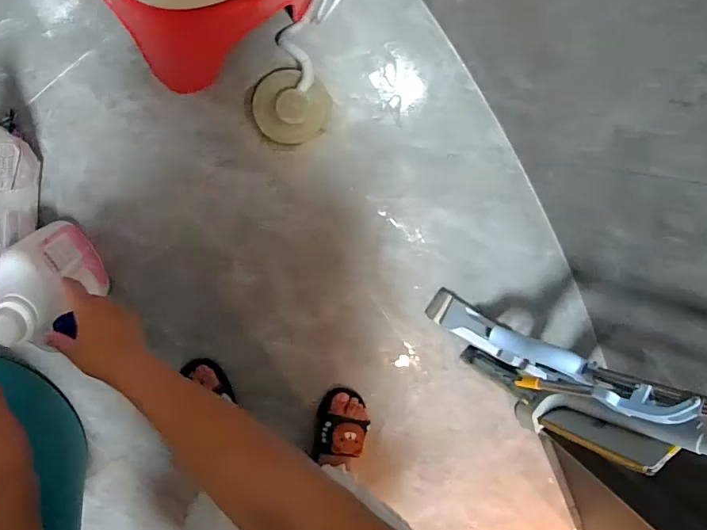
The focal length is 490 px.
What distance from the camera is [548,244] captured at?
3.191ft

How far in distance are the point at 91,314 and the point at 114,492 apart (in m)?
0.62

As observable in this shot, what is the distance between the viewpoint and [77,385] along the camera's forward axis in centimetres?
77.1

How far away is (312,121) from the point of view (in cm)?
76.6

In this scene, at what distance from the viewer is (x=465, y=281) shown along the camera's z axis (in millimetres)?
945

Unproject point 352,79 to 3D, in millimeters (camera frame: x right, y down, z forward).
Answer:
(4, -309, 777)

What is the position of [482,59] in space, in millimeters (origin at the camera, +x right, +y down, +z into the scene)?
(232, -348, 774)

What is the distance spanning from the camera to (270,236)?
0.81m

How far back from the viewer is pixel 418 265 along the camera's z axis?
907mm

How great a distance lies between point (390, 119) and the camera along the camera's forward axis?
2.677 ft

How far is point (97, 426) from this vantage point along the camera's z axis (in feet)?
2.62

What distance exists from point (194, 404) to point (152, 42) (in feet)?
1.50

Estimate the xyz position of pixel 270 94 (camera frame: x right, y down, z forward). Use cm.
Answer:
(-12.6, -26.7, 72.5)

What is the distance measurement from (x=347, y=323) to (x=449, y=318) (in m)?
0.19

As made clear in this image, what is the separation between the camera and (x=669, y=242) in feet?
2.28

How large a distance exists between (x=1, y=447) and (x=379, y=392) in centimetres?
72.1
